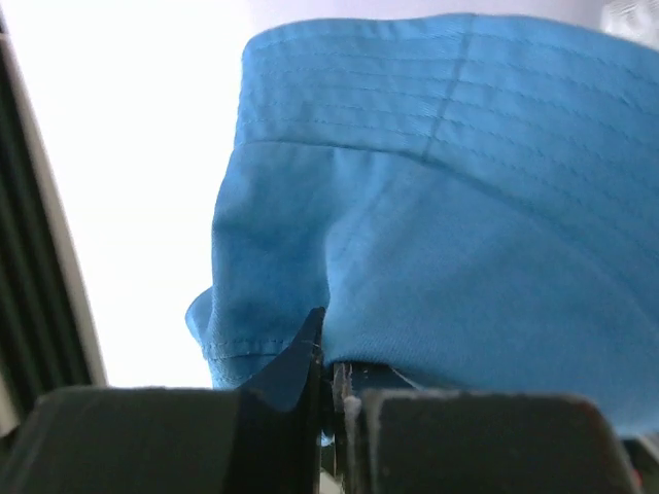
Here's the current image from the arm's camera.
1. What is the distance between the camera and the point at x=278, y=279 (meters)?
0.151 m
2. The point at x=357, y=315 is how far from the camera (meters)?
0.110 m
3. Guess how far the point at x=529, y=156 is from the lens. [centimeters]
13.9 cm
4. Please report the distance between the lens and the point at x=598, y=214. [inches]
5.2 in
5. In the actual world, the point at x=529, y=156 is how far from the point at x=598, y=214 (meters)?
0.029 m
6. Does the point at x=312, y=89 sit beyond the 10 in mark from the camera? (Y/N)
N
